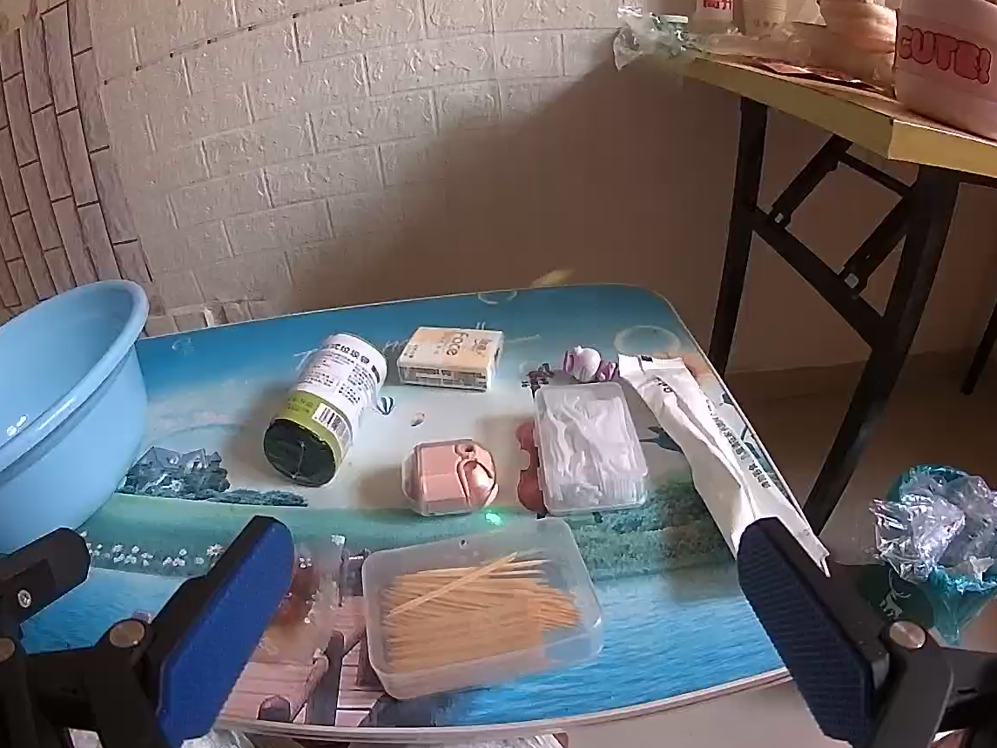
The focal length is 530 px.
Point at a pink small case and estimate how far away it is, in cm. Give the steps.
Location: (449, 476)
Edges: (403, 481), (495, 473)
Size in pixels = √((495 − 403)² + (481 − 473)²) = 92 px
Actual size ≈ 4.7 cm
Distance = focal length × actual size / size in pixels = 530 × 4.7 / 92 = 27.1 cm
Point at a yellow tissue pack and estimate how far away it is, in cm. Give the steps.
Location: (451, 359)
Edges: (400, 353), (497, 361)
Size in pixels = √((497 − 400)² + (361 − 353)²) = 97 px
Actual size ≈ 6.7 cm
Distance = focal length × actual size / size in pixels = 530 × 6.7 / 97 = 36.6 cm
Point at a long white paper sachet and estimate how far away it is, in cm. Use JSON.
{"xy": [706, 446], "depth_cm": 26.6}
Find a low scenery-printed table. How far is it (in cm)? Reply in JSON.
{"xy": [689, 646], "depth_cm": 19.6}
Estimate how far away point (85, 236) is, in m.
0.78
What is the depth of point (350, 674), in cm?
19.3
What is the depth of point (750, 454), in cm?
27.6
